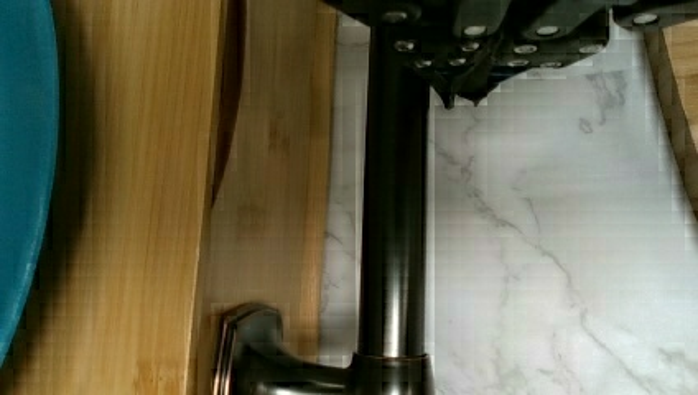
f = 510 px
What distance is the spot at column 524, row 376 from the camera at? Tell me briefly.
=> Approximately 20.8 cm.
need distance the spot at column 524, row 376 to the spot at column 600, row 349
Answer in a sentence.
=> That's roughly 3.1 cm.
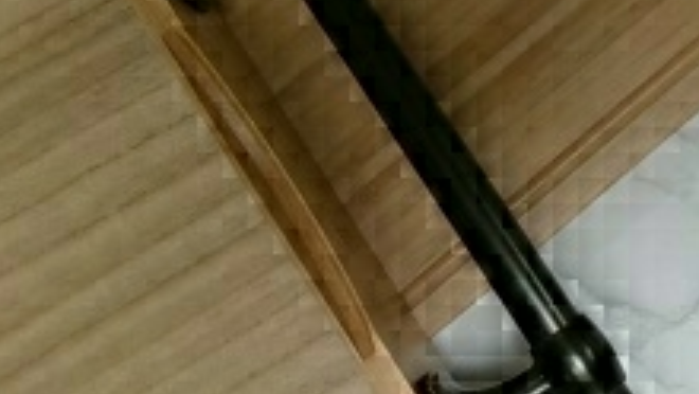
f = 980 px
What distance is the spot at column 55, row 109 from the camera at? Tell me briefly.
=> Approximately 46.2 cm.
need distance the spot at column 135, row 27 to the spot at column 61, row 17
Answer in a sentence.
=> That's roughly 3.5 cm.
